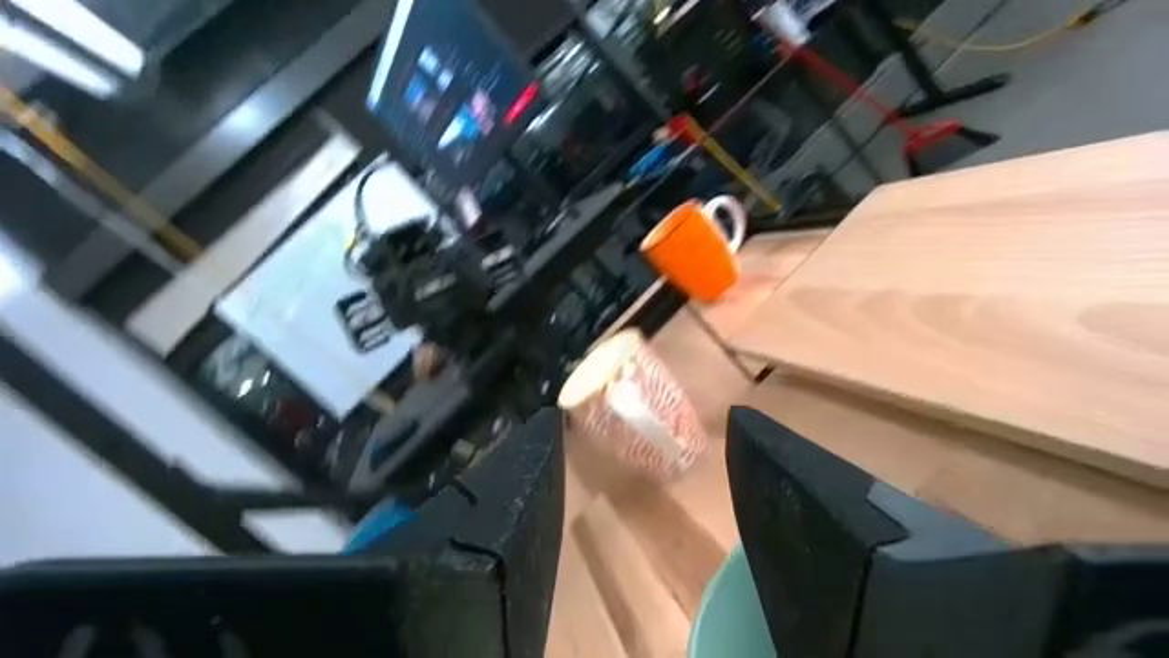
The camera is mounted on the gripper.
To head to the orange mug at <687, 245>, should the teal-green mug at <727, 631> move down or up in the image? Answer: up
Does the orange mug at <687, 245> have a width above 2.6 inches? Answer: yes
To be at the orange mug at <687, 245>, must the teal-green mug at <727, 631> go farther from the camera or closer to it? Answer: farther
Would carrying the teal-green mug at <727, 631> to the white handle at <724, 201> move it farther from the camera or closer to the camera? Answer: farther
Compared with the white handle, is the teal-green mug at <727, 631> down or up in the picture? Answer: down
